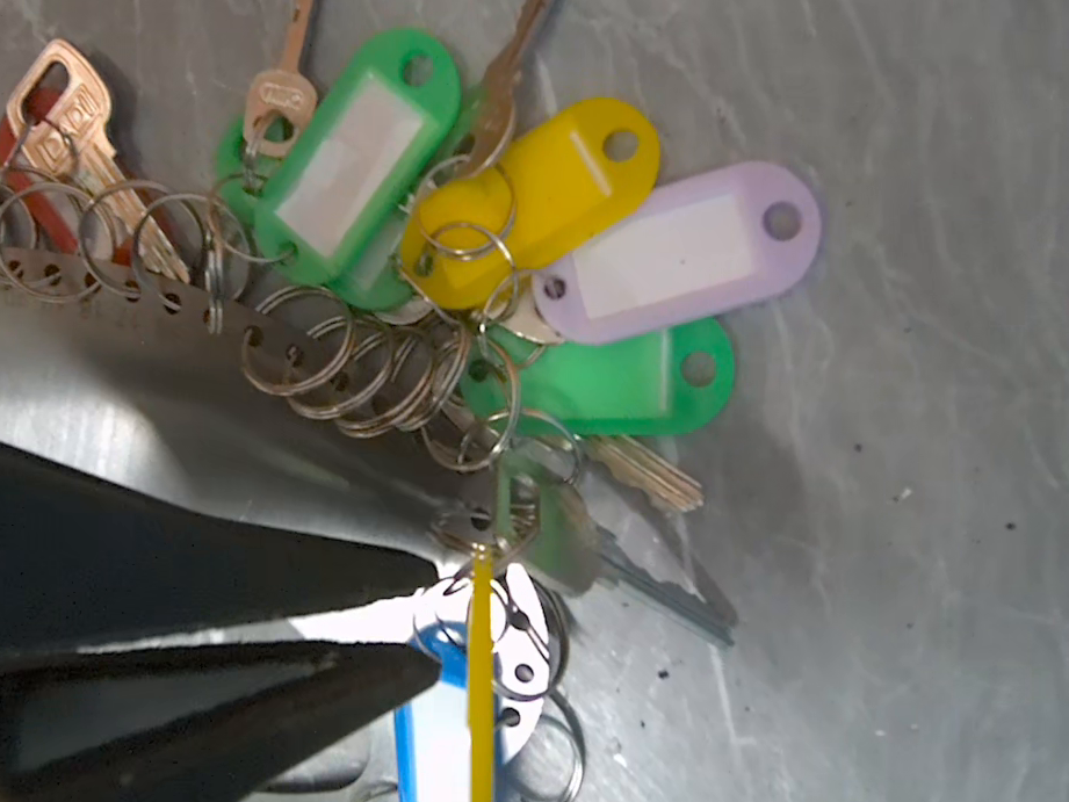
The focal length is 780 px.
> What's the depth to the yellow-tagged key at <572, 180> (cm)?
It's 13.5 centimeters away.
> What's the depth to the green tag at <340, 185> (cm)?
It's 14.3 centimeters away.
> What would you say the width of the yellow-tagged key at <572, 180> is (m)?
Around 0.020 meters across.
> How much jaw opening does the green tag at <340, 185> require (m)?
About 0.022 meters across.
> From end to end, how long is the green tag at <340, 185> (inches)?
Probably 1.9 inches.
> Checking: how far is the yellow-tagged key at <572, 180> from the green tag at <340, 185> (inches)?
It comes to 1.7 inches.
